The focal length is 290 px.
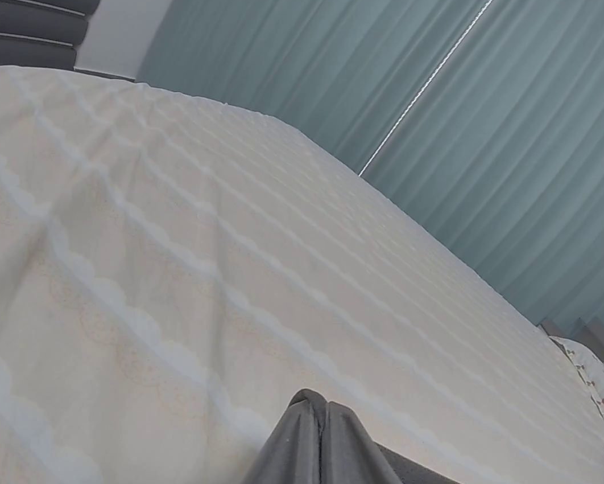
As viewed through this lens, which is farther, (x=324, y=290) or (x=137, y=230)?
(x=324, y=290)

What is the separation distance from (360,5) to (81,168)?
5.529 ft

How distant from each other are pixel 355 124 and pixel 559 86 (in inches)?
43.25

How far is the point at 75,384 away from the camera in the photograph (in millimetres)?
107

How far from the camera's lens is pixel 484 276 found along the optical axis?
4.628ft

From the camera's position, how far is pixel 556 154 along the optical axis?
46.21 inches

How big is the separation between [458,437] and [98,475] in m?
0.278

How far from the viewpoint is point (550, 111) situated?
1.130m

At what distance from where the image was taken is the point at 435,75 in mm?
1285

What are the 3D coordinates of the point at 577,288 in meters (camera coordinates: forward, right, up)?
(1.285, 1.592, -0.251)

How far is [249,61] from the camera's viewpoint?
1.572 meters

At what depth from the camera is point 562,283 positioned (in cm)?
130.2

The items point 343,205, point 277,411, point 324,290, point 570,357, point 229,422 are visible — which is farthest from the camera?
point 570,357

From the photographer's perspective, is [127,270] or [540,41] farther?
[540,41]

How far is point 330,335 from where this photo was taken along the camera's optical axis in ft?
0.802

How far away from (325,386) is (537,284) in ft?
5.673

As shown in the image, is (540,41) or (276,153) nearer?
(276,153)

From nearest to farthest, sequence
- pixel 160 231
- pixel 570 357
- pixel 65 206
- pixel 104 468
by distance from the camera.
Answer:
pixel 104 468
pixel 65 206
pixel 160 231
pixel 570 357

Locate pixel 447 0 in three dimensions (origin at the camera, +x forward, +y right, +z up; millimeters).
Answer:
(1156, 717, 1241)

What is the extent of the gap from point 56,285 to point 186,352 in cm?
8.4

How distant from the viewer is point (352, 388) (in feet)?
0.678

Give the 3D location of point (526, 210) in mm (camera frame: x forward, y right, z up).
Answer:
(1286, 1160, 173)

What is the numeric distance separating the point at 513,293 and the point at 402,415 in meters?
1.606
